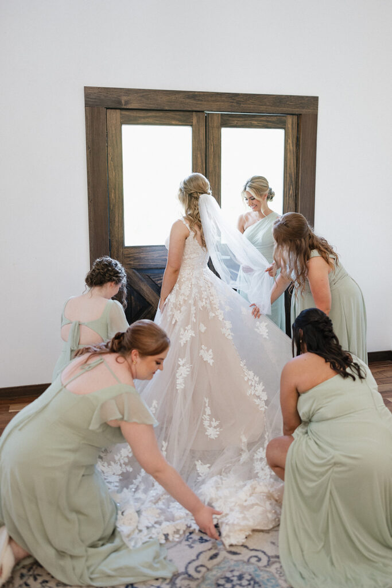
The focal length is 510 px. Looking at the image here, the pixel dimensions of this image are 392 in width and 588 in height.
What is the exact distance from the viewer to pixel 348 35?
418 cm

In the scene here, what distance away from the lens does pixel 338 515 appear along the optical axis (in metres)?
1.87

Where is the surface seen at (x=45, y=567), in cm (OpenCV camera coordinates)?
(-54, 98, 183)

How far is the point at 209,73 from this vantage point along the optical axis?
3.89 m

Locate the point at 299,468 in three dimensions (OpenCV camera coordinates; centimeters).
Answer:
(39, 66, 193)

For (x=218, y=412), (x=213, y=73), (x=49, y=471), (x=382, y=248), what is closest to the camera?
(x=49, y=471)

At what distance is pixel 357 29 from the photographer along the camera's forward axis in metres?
4.20

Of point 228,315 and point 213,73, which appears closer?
point 228,315

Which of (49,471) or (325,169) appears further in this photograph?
(325,169)

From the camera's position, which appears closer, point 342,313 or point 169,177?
point 342,313

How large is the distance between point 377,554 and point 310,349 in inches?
30.5

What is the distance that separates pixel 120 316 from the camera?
2.62 m

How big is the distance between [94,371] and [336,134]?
330 centimetres

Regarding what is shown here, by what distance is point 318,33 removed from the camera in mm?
4098

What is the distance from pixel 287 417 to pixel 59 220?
239 cm

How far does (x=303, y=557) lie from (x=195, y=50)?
3.43 m

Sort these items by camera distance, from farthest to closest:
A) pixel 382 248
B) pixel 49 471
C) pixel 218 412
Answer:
pixel 382 248 → pixel 218 412 → pixel 49 471

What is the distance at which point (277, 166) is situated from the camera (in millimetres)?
4195

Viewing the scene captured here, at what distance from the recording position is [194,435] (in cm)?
257

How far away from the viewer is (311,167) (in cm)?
424

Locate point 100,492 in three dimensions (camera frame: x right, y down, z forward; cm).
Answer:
(-38, 78, 201)

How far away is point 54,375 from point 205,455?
889mm

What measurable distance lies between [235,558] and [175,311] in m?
1.35
